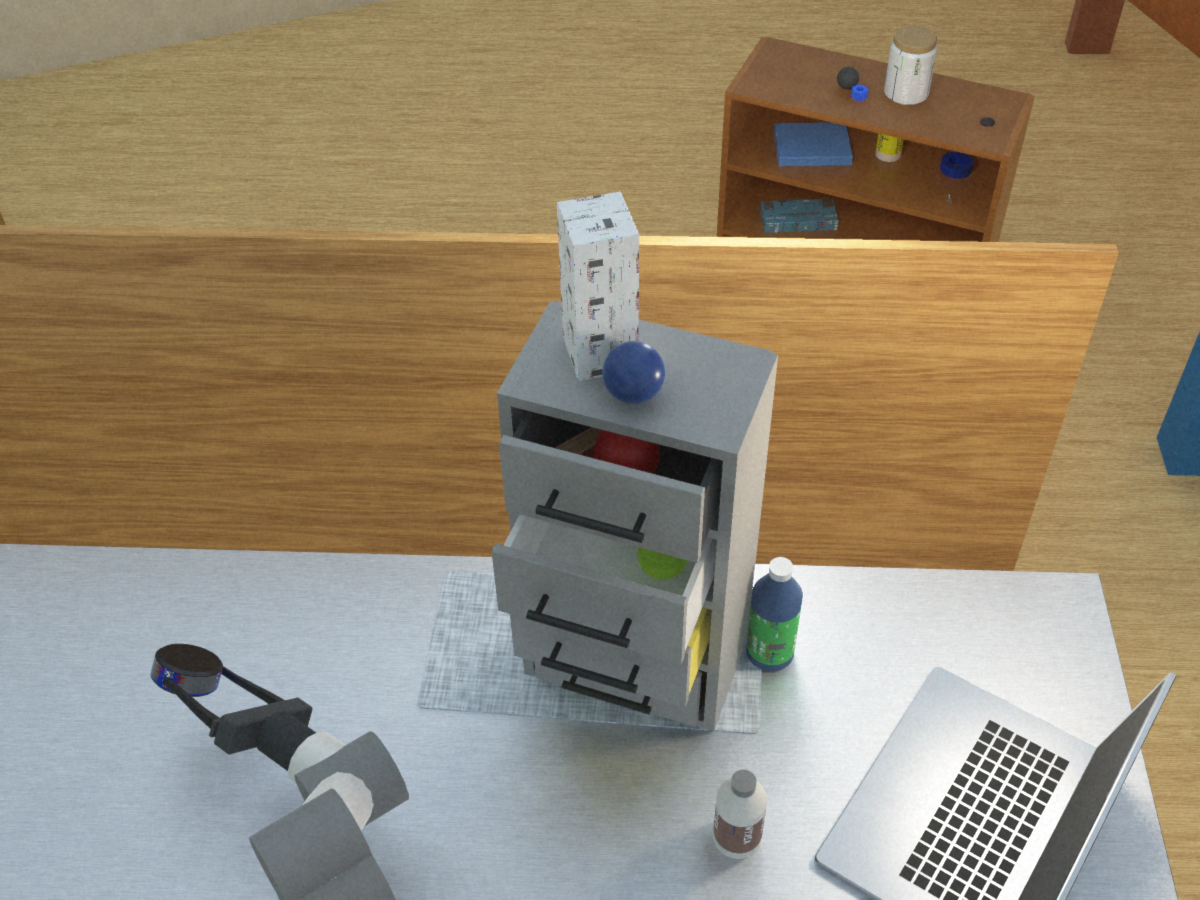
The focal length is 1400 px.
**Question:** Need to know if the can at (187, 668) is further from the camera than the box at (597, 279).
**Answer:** yes

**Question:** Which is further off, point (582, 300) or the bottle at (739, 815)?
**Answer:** the bottle at (739, 815)

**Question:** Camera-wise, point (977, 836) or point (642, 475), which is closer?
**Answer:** point (642, 475)

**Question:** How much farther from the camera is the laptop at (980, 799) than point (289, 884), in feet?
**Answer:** ~1.1 ft

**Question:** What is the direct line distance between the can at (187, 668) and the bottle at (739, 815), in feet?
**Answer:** ~2.3 ft

